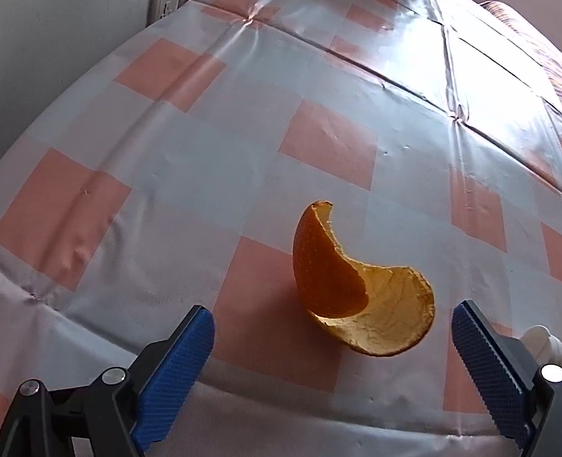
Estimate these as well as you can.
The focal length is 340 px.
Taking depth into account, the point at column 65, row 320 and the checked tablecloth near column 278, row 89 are 17.8 centimetres apart.
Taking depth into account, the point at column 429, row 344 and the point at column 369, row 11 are 35.9 centimetres apart.
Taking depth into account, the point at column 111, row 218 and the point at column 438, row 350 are 16.6 centimetres apart.
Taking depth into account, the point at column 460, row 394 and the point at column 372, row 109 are 19.2 centimetres apart.
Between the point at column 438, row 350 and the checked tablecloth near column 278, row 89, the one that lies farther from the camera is the checked tablecloth near column 278, row 89.
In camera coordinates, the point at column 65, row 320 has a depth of 11.0 centimetres.
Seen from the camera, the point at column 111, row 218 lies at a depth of 13.6 centimetres.
